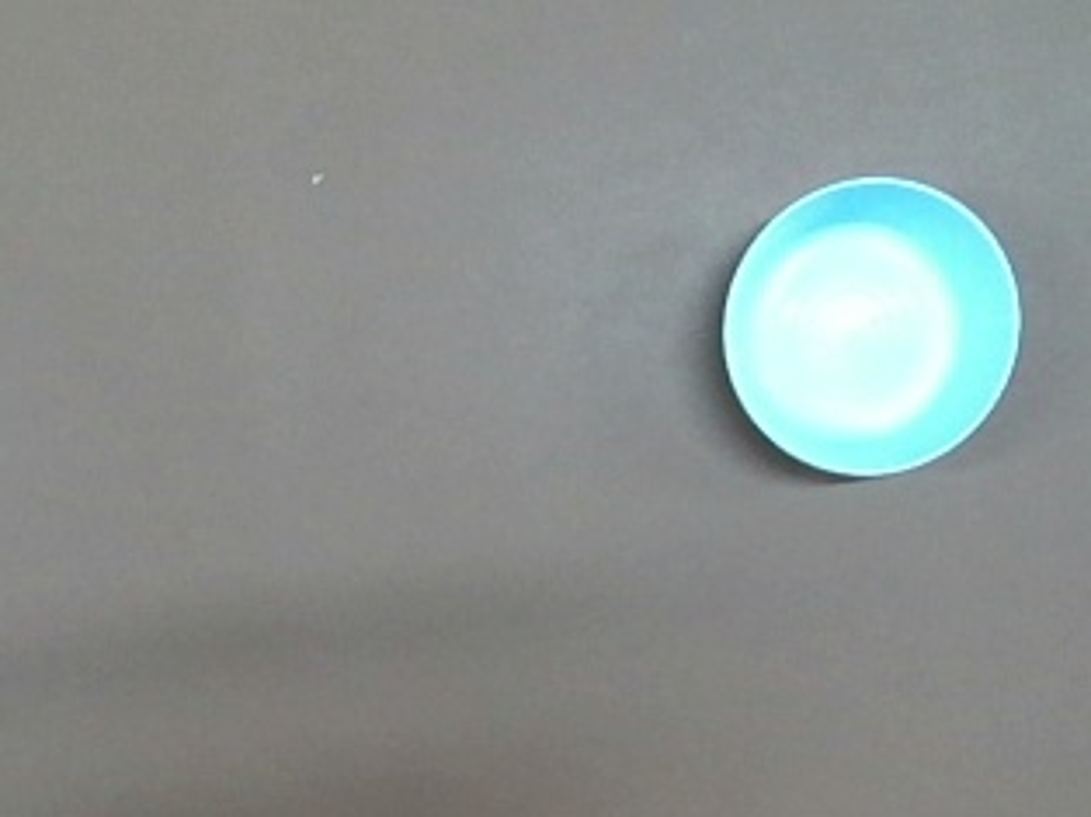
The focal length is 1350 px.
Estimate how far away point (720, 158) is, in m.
0.580
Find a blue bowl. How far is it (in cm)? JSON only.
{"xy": [877, 297], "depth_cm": 57.9}
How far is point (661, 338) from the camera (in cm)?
59.3
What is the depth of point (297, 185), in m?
0.593
